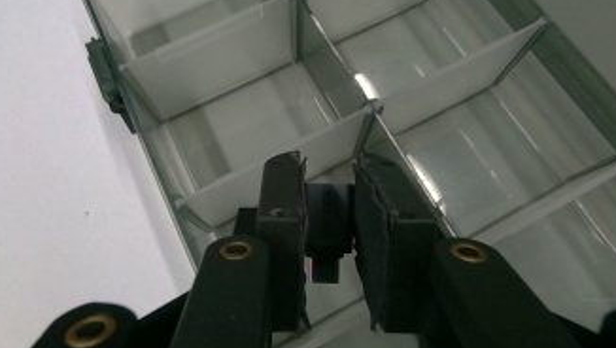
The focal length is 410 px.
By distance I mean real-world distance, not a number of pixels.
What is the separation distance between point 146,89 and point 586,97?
0.473ft

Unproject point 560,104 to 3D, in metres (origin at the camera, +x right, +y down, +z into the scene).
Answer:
(0.100, -0.027, 0.166)

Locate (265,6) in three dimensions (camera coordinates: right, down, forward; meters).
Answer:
(-0.014, -0.055, 0.131)

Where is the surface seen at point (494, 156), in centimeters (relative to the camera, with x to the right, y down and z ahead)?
(7.1, -0.7, 16.1)

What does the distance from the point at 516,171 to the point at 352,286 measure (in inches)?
3.00

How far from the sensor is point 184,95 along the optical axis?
0.497 feet

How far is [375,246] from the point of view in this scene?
0.077 meters

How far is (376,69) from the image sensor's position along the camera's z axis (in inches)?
6.74

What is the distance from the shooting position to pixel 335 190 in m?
0.091

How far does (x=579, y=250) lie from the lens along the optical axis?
5.92 inches

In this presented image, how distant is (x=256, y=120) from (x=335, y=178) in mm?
40

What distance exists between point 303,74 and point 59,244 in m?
0.115

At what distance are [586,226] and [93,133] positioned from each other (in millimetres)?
191

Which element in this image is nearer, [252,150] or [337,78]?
[337,78]

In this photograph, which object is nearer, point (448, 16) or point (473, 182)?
point (473, 182)

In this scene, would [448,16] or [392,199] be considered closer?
[392,199]

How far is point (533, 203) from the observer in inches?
5.79

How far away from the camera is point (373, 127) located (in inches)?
5.02

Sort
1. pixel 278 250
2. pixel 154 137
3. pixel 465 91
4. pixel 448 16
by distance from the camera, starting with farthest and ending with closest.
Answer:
pixel 448 16 → pixel 465 91 → pixel 154 137 → pixel 278 250

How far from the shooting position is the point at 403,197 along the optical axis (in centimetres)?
7.6

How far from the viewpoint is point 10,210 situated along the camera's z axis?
0.153m

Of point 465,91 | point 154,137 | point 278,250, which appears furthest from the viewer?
point 465,91

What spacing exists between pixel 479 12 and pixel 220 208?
5.48 inches
